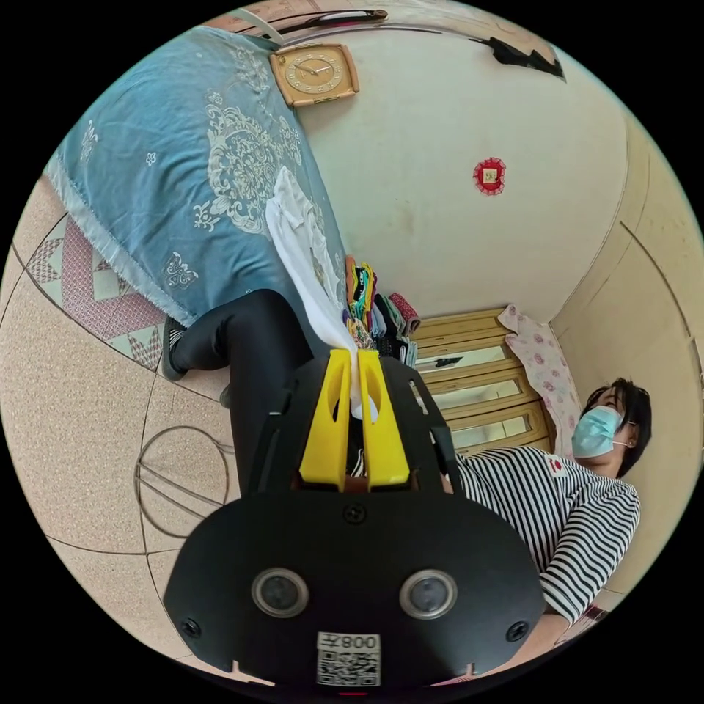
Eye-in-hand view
I'm checking: the spot at pixel (521,279) further than 4 m from the camera? Return JSON.
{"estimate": false}
How much farther than the spot at pixel (177,347) is the spot at pixel (522,301) from the camera, in meters? Return JSON.
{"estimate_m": 1.90}
How far is the spot at pixel (237,221) from the spot at pixel (220,410), in meters? Return JSON.
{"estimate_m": 1.04}
the depth at the spot at pixel (460,435), in meters? Return JSON.
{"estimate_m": 2.18}
Which is nearer to the camera, would you say: the spot at pixel (237,221) or the spot at pixel (471,423)? Return JSON.
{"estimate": "spot at pixel (237,221)"}
